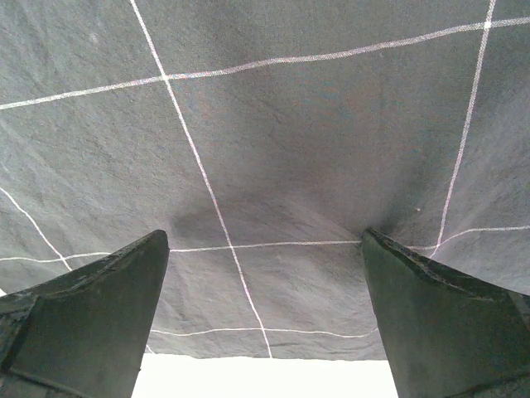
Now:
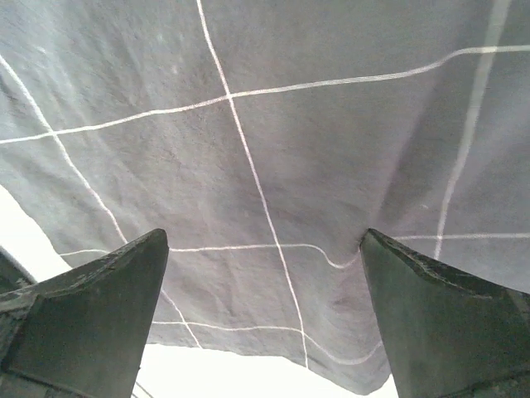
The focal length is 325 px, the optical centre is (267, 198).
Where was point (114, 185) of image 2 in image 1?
[29, 182]
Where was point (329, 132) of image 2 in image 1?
[287, 120]
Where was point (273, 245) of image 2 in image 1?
[226, 246]
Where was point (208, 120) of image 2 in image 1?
[141, 104]
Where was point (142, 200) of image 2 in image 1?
[68, 199]
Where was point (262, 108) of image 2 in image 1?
[207, 90]
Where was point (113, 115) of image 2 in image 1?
[15, 95]
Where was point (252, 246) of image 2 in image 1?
[202, 248]
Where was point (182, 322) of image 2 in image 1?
hidden
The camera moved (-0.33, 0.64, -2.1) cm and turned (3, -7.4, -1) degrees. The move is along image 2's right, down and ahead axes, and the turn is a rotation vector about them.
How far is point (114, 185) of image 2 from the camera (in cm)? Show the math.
In image 1: (29, 182)
Lens distortion: small
Corrected for the turn = (29, 182) rotated by (-3, 7.4, 1) degrees = (89, 196)
Shift in x = 89 - 114 = -25 px
Pixels from centre = 89 - 267 = -178 px
Depth = (focal length × move right - pixels from centre × move ahead) / shift = (325 × (-0.33) - (-178) × (-2.1)) / (-25) = (-107.25 - 373.8) / (-25) = -481.05 / (-25) = 19.2 cm
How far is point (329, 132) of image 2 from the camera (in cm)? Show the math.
In image 1: (287, 120)
Lens distortion: small
Corrected for the turn = (287, 120) rotated by (-3, 7.4, 1) degrees = (330, 137)
Shift in y = 137 - 132 = 5 px, too small to triangulate
Depth by eye ≈ 13.7 cm
